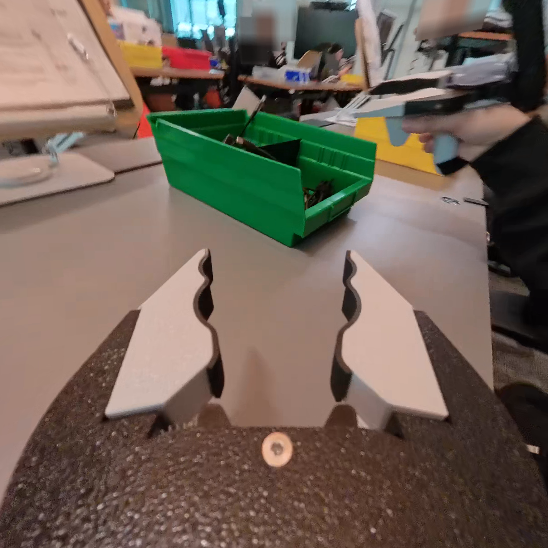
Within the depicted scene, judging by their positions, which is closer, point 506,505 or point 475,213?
point 506,505

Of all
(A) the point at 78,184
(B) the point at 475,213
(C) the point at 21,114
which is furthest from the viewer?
(B) the point at 475,213

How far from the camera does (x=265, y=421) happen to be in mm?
168

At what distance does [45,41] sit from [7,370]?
38.8 centimetres

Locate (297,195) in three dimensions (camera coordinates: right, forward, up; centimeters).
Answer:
(2.5, 27.2, 8.5)

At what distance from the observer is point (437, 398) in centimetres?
6.2

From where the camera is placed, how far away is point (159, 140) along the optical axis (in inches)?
15.03

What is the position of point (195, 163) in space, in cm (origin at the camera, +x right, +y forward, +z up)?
(-11.0, 35.6, 15.5)

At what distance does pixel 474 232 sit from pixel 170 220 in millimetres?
485

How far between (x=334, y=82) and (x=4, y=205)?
4.966 meters

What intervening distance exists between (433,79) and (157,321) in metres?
0.427

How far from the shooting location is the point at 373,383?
6.6cm

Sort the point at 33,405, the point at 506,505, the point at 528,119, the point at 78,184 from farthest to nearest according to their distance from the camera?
the point at 78,184, the point at 528,119, the point at 33,405, the point at 506,505

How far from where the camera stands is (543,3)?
0.719 feet

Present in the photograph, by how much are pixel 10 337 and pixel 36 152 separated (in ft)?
2.093

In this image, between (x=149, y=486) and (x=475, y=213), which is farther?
(x=475, y=213)

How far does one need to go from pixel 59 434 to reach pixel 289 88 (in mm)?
3455

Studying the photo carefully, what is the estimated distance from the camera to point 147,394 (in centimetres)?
6.4

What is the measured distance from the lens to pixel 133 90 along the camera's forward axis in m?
0.400

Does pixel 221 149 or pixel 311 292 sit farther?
pixel 221 149

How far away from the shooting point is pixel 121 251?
29.1 centimetres

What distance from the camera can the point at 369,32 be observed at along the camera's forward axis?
979 millimetres

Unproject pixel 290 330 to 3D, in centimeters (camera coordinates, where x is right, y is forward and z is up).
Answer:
(1.5, 22.7, -5.1)
